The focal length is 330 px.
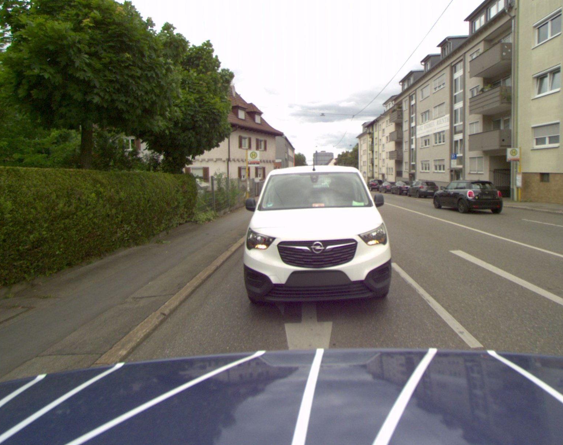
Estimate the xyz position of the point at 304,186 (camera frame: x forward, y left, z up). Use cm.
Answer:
(488, -37, 54)

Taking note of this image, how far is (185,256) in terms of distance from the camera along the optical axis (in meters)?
7.51

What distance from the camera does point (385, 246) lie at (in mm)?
3815

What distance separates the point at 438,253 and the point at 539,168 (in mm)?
15515

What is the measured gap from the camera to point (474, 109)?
22.1 metres

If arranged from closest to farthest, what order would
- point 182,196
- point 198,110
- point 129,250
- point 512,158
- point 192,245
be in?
point 129,250, point 192,245, point 198,110, point 182,196, point 512,158

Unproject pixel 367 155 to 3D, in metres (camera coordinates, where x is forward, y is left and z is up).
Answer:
(72.73, -19.91, 15.14)

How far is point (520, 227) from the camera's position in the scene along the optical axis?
9866 millimetres

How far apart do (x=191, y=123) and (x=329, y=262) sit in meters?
7.43

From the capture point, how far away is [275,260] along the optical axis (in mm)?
3632

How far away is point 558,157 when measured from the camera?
1546 centimetres

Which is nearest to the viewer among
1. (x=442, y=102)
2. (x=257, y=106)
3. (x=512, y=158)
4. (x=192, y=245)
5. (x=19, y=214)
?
(x=19, y=214)

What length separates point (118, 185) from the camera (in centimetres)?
690

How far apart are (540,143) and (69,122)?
23342 millimetres

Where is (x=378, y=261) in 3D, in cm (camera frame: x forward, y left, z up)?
(367, -109, -42)

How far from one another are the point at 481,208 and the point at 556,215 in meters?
4.60

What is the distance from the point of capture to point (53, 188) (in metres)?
5.31

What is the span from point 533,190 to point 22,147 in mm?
22951

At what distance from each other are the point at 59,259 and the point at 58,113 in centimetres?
223

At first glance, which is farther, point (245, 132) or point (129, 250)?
point (245, 132)

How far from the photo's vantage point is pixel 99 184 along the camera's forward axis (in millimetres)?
6375

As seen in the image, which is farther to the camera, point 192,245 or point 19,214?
point 192,245
